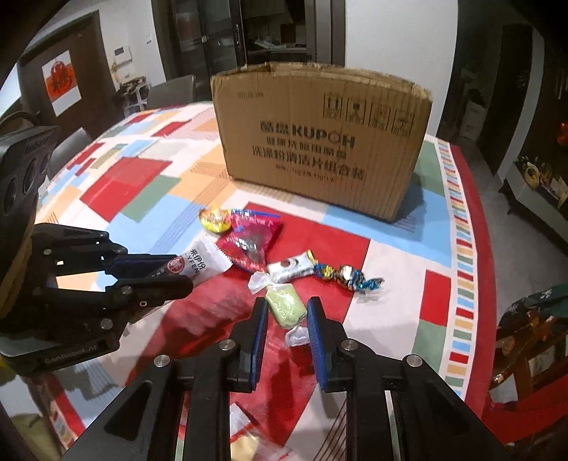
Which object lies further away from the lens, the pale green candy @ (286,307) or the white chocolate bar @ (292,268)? The white chocolate bar.
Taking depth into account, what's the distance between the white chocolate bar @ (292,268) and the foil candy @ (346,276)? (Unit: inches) 2.0 inches.
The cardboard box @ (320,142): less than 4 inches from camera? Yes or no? No.
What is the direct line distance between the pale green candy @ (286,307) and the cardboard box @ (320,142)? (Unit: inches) 6.5 inches.
